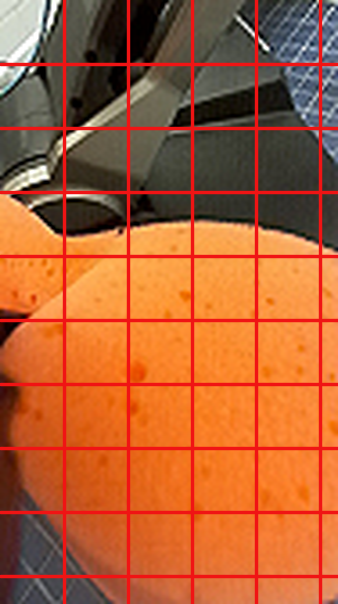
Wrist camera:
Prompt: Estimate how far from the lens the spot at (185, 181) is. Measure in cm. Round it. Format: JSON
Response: {"result_cm": 39}

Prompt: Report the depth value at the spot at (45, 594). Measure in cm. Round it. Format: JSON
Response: {"result_cm": 50}

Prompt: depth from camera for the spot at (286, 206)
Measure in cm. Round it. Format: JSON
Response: {"result_cm": 36}

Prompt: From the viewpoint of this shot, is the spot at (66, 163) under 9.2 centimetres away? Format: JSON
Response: {"result": false}

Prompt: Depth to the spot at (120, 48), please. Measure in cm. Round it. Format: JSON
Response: {"result_cm": 22}

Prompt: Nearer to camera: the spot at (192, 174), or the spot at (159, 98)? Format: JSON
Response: {"result": "spot at (159, 98)"}

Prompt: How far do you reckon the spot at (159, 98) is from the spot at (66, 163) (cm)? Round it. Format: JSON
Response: {"result_cm": 8}

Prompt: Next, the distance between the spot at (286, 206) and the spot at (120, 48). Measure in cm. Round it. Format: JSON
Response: {"result_cm": 23}

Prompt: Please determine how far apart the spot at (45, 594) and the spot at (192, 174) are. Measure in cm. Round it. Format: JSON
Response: {"result_cm": 68}

